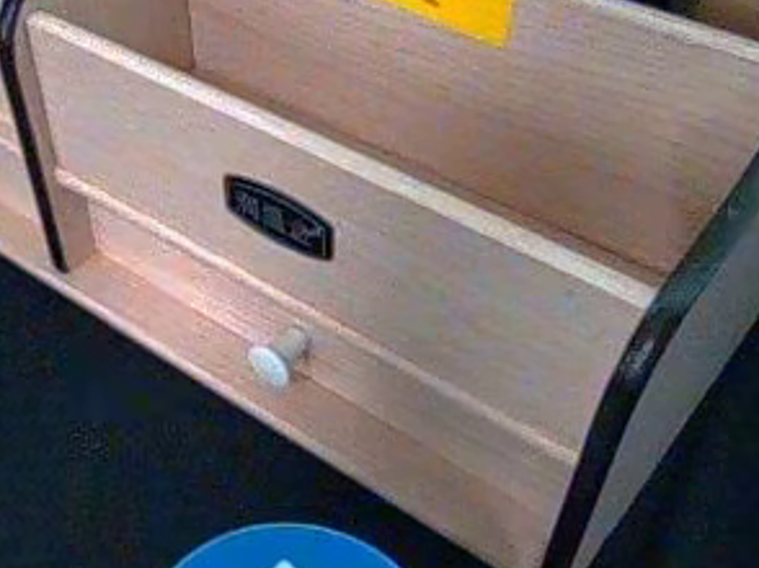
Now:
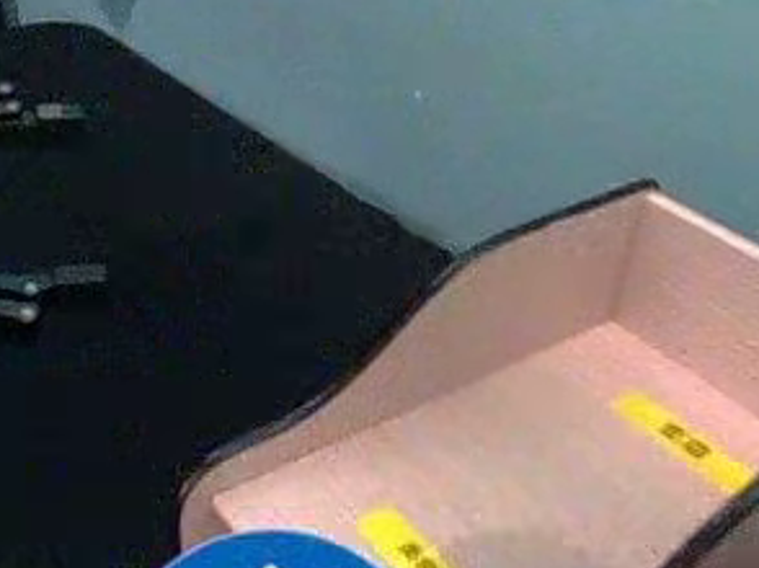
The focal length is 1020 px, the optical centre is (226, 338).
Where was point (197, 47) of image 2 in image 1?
out of view
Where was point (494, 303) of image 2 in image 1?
out of view
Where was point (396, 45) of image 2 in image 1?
out of view
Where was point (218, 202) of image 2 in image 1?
out of view
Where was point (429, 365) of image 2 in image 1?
out of view
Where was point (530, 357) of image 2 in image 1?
out of view
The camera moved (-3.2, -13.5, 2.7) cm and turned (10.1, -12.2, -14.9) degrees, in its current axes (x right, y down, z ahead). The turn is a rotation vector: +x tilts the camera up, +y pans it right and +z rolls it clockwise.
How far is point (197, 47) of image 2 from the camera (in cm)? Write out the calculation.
Match in image 1: out of view, so can't triangulate
Depth by eye ≈ 72.5 cm
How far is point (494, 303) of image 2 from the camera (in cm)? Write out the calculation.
Match in image 1: out of view, so can't triangulate
Depth by eye ≈ 33.4 cm
